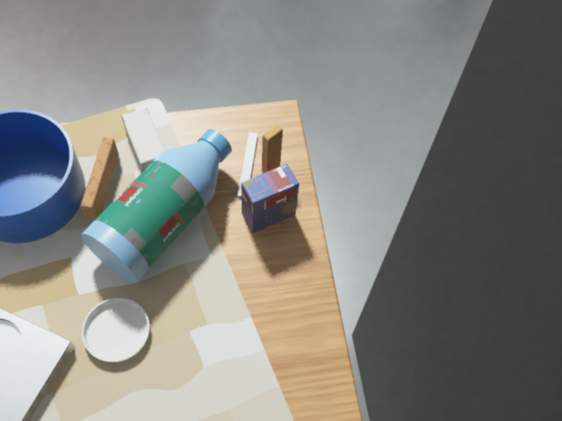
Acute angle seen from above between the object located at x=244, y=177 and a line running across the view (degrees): 83
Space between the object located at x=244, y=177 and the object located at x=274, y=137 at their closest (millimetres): 9
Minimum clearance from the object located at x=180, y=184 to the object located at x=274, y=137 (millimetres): 27
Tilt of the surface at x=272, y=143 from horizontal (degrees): 89
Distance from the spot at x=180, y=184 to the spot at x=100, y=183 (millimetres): 84
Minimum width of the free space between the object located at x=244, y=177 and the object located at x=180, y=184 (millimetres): 22
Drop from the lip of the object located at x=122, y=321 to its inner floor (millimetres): 6
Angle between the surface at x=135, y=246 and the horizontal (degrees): 42
